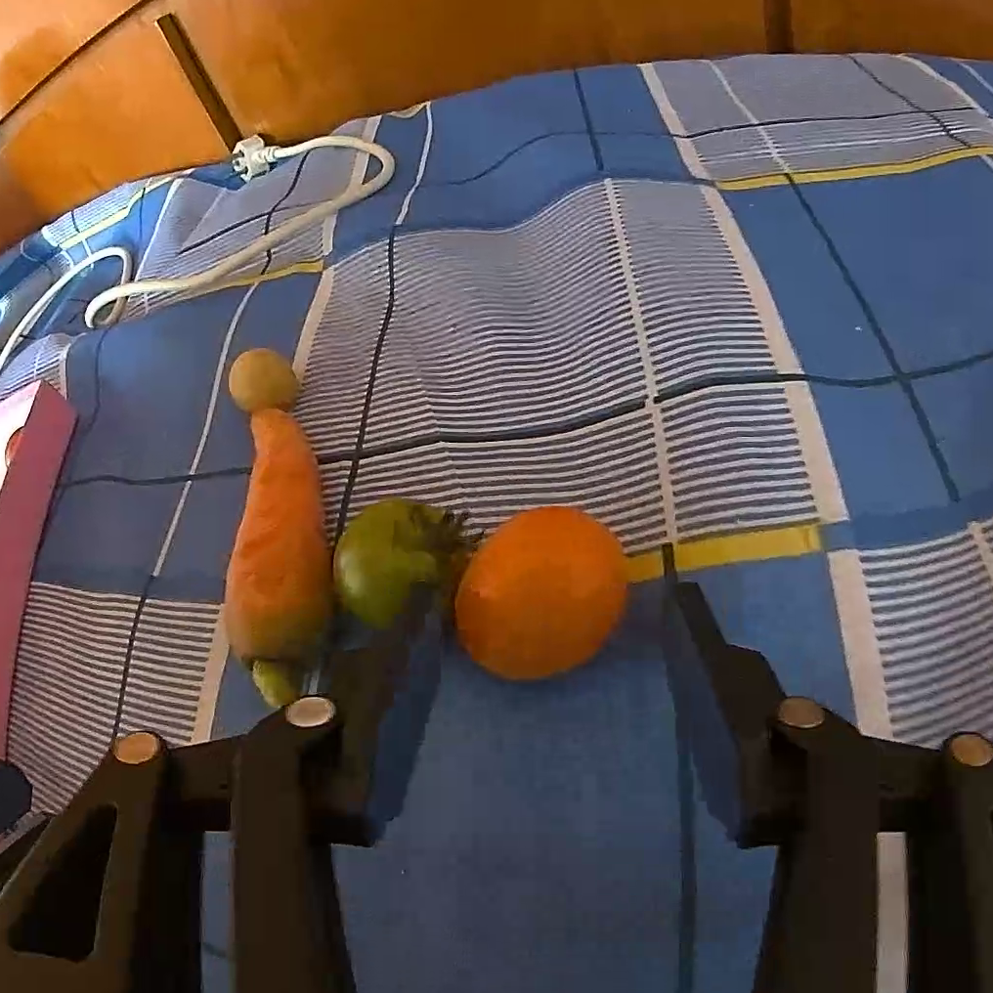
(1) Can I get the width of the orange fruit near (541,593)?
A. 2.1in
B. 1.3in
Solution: B
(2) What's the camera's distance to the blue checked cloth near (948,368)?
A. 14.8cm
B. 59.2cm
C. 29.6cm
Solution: A
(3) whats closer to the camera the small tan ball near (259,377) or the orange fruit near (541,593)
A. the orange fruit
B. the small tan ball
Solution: A
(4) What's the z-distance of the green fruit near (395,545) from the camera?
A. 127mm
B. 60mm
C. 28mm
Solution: A
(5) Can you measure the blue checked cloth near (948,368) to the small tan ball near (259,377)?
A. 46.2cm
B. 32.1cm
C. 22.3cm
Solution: C
